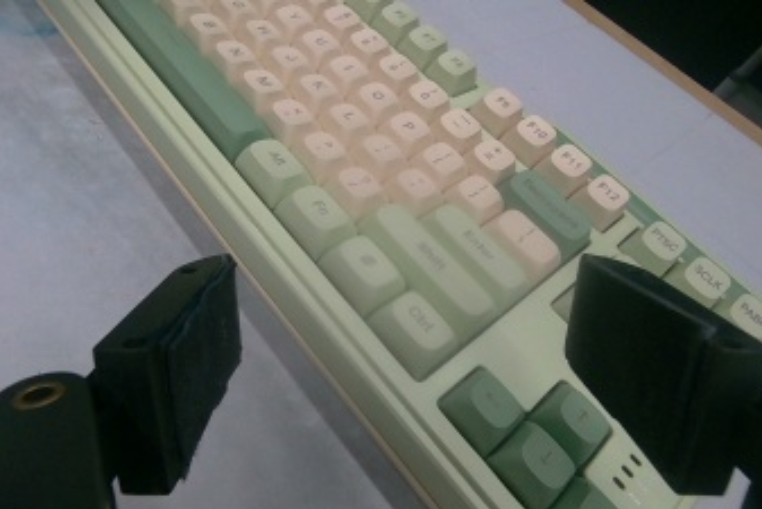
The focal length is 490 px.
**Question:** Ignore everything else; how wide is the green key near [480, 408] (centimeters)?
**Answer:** 1.8 cm

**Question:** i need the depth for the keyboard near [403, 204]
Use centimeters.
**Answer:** 16.9 cm

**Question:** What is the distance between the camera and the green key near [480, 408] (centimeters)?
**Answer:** 12.9 cm

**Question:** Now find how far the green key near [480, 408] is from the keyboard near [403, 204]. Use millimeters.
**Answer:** 73 mm

